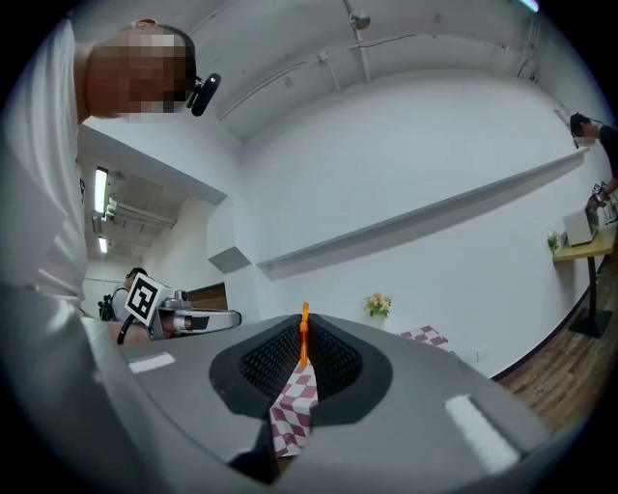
**In this picture, how far from the camera is the star stick @ (304, 333), in mm? Return JSON.**
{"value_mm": 101}

**Is point (353, 240) or point (194, 317) the nearer one? Return JSON.**
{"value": "point (194, 317)"}

**What distance separates point (280, 185) from the camera, in mm? Return JSON.**
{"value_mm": 1180}

**Which one is closer up, point (383, 177) or point (337, 114)? Return JSON.**
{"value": "point (383, 177)"}

**Point (379, 196) — depth, in mm? Return JSON.**
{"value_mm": 841}

**What's the distance to point (230, 286) from the camera position, in mm? Return JSON.**
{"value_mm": 1209}

